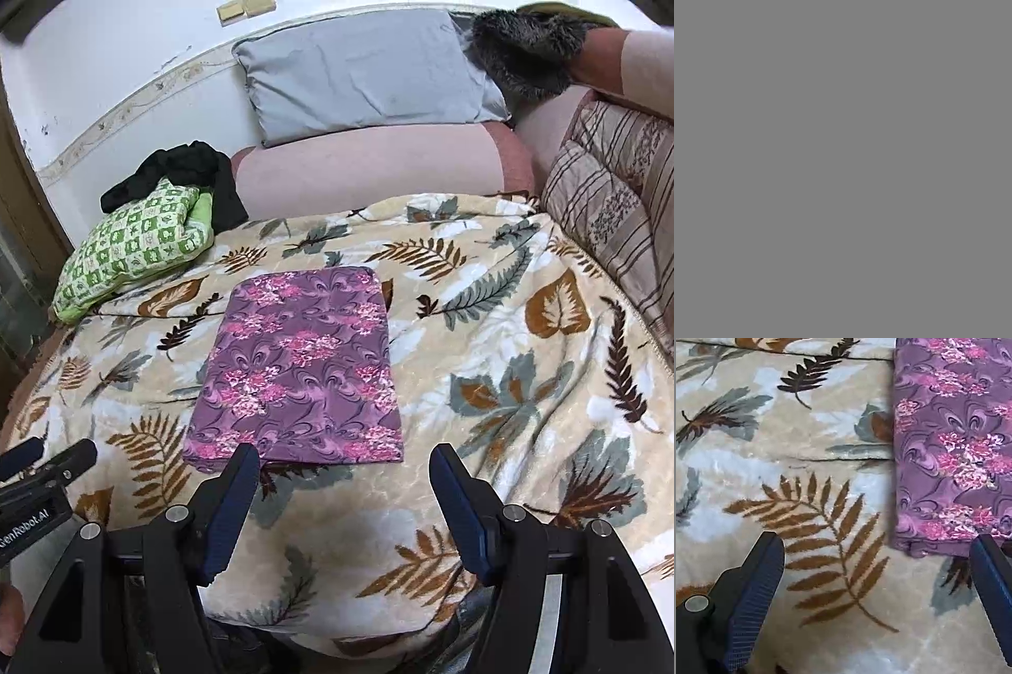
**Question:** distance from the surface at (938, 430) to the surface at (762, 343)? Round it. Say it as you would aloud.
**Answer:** thirty-four centimetres

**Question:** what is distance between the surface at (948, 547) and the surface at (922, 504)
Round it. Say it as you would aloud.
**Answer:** four centimetres

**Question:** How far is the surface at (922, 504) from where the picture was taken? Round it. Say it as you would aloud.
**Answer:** twenty-eight centimetres

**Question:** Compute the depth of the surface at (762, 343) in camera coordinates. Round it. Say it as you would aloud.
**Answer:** forty-eight centimetres

